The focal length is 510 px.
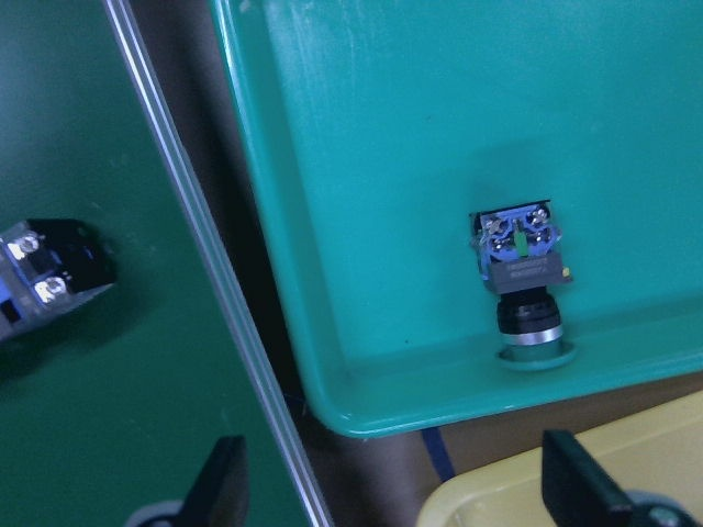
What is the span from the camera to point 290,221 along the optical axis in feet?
0.807

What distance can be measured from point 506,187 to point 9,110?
220 millimetres

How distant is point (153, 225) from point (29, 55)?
7.7cm

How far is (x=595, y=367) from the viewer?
253mm

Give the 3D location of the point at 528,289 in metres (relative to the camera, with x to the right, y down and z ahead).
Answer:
(0.080, 0.014, 0.238)

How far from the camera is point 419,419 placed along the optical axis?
25.2 cm

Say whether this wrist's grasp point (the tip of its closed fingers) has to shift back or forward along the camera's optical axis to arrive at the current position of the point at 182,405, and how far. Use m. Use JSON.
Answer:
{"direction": "forward", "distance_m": 0.043}

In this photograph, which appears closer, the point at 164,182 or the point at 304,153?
the point at 164,182

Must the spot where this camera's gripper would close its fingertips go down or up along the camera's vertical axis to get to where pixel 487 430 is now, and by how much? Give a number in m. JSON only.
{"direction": "down", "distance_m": 0.033}

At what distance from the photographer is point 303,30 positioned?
0.823 ft

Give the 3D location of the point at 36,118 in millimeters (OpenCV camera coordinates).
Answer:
(-121, -53, 190)

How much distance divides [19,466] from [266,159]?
16.5 centimetres

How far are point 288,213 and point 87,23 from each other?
4.32 inches

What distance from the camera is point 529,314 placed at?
23.9 centimetres

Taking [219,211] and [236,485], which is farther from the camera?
[219,211]

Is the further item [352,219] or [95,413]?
[352,219]

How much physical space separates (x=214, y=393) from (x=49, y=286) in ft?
0.238

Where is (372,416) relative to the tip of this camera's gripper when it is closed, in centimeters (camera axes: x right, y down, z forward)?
(-0.3, 1.9, 9.5)

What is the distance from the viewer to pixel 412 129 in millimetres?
256

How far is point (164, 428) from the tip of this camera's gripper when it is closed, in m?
0.099

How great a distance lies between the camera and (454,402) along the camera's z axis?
0.832 ft

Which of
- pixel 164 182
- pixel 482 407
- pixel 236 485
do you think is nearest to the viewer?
pixel 236 485

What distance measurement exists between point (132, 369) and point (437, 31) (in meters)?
0.208

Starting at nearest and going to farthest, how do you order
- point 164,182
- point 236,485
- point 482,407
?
point 236,485 < point 164,182 < point 482,407

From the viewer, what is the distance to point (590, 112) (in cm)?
25.4

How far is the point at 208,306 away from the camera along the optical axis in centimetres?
19.7

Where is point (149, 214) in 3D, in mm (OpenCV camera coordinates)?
(-79, -17, 193)
